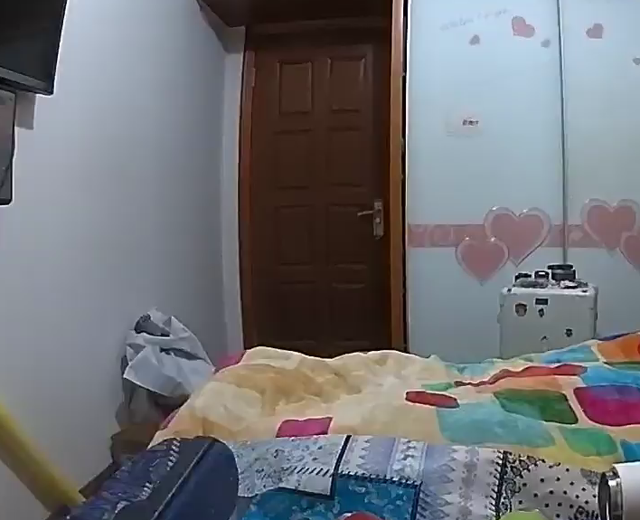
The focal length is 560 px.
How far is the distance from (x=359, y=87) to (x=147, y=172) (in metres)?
1.326

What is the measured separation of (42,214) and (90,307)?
39.3cm

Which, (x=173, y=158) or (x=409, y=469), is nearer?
(x=409, y=469)

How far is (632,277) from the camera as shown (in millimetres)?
2172

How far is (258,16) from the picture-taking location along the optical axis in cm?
296.2

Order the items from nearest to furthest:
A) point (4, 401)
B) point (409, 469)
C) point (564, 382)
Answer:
point (409, 469)
point (564, 382)
point (4, 401)

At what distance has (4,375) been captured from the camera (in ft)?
4.377

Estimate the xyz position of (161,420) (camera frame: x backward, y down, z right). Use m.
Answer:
(-1.985, 0.580, -0.622)

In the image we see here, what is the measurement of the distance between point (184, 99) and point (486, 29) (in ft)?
4.791

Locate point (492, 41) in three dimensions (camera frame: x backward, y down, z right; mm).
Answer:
(-2268, -991, 724)

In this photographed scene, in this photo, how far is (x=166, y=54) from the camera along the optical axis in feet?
7.765

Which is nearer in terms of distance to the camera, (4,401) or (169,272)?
(4,401)

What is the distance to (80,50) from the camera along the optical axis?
5.516ft

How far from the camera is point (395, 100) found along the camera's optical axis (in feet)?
7.653

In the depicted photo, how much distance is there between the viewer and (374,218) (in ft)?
9.886

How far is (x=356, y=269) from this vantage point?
3049 mm

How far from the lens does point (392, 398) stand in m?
0.938

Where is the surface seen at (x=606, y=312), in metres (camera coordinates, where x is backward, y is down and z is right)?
(-2.201, 0.229, 1.246)

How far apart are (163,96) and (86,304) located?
1.051 m

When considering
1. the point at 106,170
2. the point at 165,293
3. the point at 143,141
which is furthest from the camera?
the point at 165,293

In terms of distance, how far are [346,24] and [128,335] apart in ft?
6.743

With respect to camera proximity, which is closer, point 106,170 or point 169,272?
point 106,170

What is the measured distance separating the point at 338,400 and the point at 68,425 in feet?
3.492
